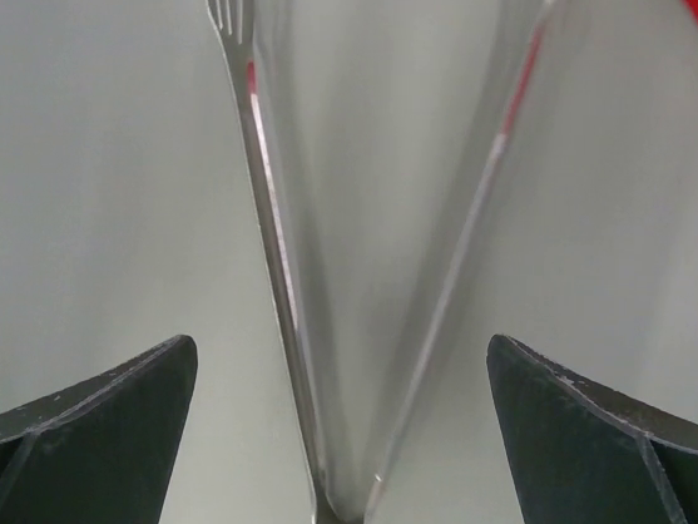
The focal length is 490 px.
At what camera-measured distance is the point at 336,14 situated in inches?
8.55

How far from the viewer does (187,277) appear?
23.5 cm

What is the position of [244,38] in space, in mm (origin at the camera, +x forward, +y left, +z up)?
(228, 48, 102)

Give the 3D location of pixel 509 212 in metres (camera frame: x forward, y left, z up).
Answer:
(0.200, -0.065, 0.020)

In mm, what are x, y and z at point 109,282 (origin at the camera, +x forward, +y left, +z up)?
(246, 120, -10)

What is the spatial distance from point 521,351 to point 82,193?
0.226 meters

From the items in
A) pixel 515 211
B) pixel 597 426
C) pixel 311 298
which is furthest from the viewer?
pixel 311 298

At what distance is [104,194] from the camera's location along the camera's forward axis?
246mm

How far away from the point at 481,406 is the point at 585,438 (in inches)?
4.61

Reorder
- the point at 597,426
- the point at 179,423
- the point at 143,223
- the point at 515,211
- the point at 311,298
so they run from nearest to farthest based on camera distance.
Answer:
1. the point at 597,426
2. the point at 179,423
3. the point at 515,211
4. the point at 311,298
5. the point at 143,223

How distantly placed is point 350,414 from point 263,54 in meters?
0.167

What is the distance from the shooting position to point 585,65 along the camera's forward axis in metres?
0.193

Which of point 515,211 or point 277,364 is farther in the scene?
point 277,364

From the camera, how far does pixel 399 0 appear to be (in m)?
0.211

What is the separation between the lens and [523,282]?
19.9cm

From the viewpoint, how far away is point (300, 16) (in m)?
0.221

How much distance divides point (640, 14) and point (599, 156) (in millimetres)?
55

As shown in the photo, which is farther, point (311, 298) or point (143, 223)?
point (143, 223)

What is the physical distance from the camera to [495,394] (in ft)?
0.484

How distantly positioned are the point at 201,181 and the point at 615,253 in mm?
183

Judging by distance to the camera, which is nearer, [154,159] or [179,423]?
[179,423]

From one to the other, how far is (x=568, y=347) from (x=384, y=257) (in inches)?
3.28

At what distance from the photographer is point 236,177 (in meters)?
0.229
